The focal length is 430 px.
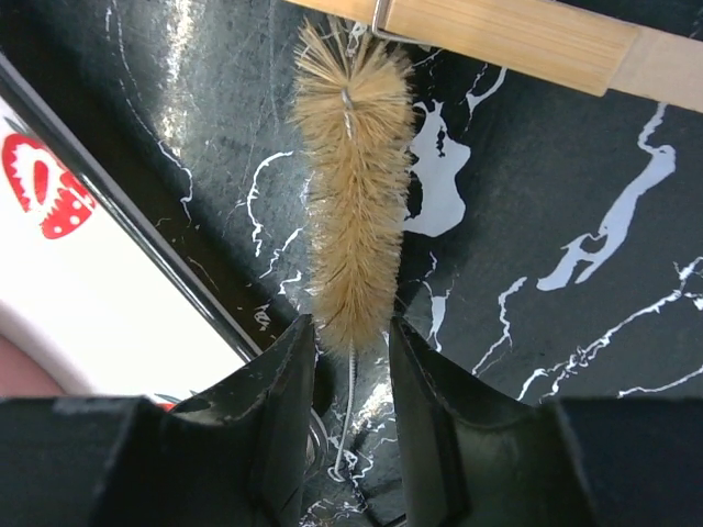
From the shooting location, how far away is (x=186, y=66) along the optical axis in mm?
113

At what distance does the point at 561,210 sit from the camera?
12.3cm

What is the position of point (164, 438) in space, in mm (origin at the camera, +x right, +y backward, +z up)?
(-18, -39, -16)

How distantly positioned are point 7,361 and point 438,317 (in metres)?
0.181

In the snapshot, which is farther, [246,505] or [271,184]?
[271,184]

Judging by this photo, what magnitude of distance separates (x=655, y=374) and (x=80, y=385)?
0.243 m

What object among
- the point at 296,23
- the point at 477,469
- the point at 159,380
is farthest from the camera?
the point at 159,380

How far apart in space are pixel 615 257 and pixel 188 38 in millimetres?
135

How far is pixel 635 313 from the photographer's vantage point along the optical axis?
140 mm

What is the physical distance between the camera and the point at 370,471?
0.216m

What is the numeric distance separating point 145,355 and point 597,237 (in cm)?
17.5

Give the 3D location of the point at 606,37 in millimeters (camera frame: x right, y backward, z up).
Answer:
(49, -84, 45)

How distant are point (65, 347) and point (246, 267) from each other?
0.101 m

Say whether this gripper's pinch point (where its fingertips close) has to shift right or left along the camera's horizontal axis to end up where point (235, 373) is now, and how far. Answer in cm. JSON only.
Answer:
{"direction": "left", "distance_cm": 2.5}

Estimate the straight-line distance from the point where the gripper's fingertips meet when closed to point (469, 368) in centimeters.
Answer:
5.1

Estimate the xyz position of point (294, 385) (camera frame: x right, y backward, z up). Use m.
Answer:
(-0.013, -0.095, -0.026)

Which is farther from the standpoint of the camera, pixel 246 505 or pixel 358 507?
pixel 358 507

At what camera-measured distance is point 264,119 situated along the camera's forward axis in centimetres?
11.9

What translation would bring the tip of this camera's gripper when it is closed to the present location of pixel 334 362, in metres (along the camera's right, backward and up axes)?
(-0.007, -0.021, -0.018)

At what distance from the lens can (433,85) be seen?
10.8 centimetres

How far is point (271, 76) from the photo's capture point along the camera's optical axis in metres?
0.112

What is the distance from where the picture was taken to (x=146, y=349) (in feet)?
0.583

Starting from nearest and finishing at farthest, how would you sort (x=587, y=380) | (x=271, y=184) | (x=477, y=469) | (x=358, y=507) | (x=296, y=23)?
(x=477, y=469) < (x=296, y=23) < (x=271, y=184) < (x=587, y=380) < (x=358, y=507)

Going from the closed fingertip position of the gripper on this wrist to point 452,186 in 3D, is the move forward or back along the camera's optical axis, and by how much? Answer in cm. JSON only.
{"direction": "back", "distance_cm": 2.6}

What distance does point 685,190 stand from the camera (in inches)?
4.51

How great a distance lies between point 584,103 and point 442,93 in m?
0.035

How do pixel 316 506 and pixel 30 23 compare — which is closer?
pixel 30 23
